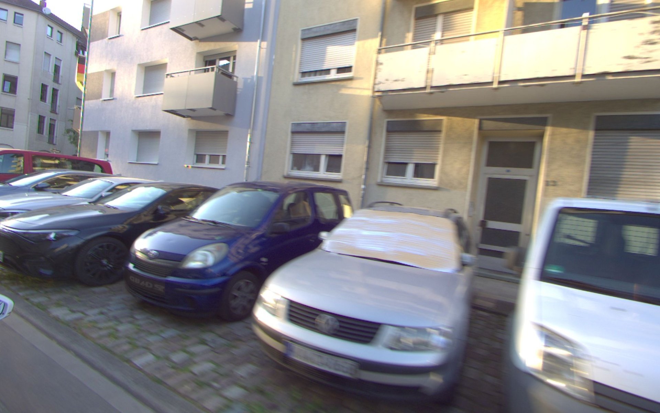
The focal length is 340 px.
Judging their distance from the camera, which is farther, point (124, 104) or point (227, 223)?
point (124, 104)

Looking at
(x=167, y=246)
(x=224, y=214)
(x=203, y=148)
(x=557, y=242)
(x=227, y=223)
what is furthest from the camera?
(x=203, y=148)

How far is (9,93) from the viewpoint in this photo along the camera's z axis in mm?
36104

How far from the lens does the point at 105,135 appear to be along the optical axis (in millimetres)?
16558

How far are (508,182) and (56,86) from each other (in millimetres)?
50417

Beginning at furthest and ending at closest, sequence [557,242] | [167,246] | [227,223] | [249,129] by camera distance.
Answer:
[249,129], [227,223], [167,246], [557,242]

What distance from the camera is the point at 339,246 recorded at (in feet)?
11.7

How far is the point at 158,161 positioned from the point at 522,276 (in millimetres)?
14177

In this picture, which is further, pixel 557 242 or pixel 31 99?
pixel 31 99

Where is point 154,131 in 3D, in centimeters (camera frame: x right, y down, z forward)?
(-746, -342, 1431)

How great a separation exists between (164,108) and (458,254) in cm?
1200

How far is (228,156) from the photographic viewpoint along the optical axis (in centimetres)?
1174

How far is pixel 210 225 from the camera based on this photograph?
4.39m

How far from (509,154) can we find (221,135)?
948 cm

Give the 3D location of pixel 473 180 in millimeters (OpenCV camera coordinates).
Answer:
(3299, -788, 7891)

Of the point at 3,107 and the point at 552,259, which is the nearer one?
the point at 552,259

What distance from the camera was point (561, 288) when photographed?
8.33 feet

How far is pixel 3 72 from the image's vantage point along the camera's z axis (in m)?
35.8

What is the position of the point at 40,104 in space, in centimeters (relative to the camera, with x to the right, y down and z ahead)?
(-3272, -1203, 3808)

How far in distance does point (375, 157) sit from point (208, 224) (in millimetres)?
5755

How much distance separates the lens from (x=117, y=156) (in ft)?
50.6

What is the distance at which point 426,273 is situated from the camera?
3.01 metres

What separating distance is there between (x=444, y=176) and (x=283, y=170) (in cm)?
496
